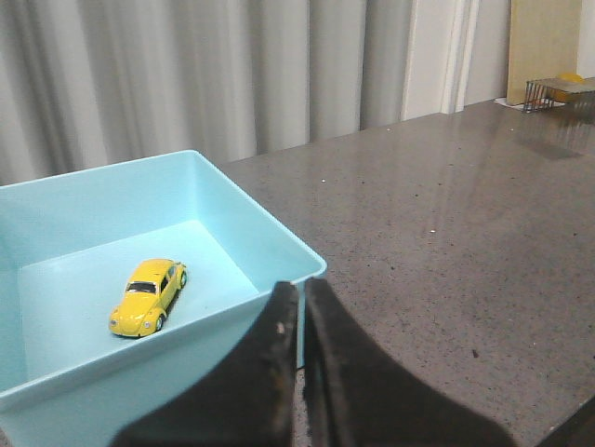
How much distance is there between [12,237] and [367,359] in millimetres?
537

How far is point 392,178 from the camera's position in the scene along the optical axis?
761mm

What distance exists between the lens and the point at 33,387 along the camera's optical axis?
0.863 feet

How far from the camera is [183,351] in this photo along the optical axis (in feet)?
1.029

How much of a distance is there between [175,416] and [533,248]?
0.609 m

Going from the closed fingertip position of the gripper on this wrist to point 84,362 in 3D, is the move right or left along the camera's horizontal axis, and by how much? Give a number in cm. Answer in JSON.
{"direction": "left", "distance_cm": 12.7}

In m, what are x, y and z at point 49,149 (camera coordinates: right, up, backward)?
(-0.371, 0.083, -0.690)

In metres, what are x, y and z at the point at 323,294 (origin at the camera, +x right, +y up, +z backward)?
(0.006, -0.020, -0.103)

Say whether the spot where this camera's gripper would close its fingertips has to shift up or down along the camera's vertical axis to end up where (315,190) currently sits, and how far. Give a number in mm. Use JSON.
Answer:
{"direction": "up", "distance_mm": 56}

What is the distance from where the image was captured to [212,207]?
1.828 ft

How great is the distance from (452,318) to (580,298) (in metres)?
0.150

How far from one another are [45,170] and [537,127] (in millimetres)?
959

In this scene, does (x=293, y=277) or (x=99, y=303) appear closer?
(x=293, y=277)

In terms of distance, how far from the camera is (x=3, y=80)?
60.9cm

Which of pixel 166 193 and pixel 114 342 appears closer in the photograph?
pixel 114 342

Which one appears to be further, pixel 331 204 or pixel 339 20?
pixel 339 20

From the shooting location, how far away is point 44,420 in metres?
0.279

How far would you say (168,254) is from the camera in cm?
54.4

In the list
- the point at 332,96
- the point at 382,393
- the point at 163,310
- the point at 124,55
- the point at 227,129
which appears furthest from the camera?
the point at 332,96

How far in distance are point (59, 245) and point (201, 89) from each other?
1.179 feet

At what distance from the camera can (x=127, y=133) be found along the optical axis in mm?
737

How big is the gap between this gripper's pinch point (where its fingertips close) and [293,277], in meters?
0.298

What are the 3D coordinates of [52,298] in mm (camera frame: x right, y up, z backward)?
(-253, -96, -478)

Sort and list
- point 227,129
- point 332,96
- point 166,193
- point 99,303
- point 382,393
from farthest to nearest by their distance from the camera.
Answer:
point 332,96
point 227,129
point 166,193
point 99,303
point 382,393

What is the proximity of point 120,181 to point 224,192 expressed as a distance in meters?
0.130

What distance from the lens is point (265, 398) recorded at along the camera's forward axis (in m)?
0.061

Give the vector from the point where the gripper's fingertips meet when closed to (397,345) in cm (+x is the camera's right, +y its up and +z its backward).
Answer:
(9.3, -9.8, -31.2)
